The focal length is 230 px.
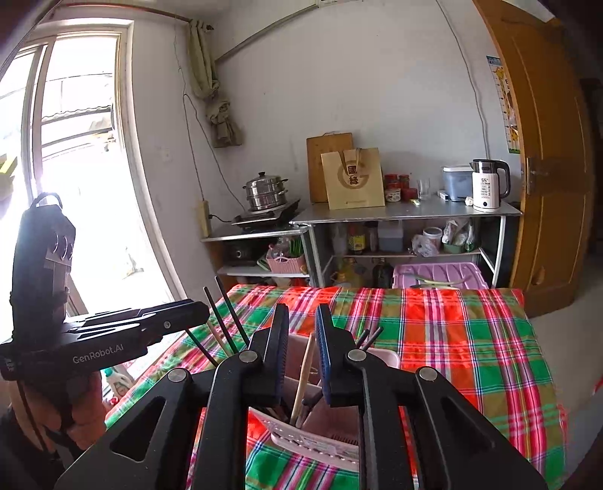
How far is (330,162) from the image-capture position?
1.161m

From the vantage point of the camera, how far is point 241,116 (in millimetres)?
1486

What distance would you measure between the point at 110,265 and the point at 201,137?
2.758 metres

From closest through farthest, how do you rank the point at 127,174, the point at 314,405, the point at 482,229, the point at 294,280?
the point at 314,405 < the point at 127,174 < the point at 482,229 < the point at 294,280

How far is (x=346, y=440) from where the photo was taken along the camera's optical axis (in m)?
0.223

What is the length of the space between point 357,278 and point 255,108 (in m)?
1.411

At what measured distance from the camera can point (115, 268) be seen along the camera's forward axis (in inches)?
111.52

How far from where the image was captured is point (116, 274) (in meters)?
2.851

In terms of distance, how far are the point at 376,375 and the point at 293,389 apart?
194 millimetres

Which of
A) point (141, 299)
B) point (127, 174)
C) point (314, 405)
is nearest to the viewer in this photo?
point (314, 405)

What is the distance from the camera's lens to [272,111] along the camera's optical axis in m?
1.413

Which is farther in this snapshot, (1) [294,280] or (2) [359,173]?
(1) [294,280]

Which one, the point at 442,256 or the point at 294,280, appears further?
the point at 294,280

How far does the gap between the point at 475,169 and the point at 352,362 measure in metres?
1.159

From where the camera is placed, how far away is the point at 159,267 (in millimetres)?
1242

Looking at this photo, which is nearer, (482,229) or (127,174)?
(127,174)

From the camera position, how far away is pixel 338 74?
45.66 inches

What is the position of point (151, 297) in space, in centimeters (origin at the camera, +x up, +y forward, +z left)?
(-51.3, 227.2, 172.8)

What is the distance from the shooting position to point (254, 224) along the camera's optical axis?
1.298 metres

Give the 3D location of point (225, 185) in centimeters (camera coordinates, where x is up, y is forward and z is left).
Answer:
(49.9, 160.5, 55.0)

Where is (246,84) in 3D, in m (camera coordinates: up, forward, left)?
(1.254, 1.366, 0.396)

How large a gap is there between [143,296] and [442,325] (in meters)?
2.968

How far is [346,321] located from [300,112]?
4.656 ft
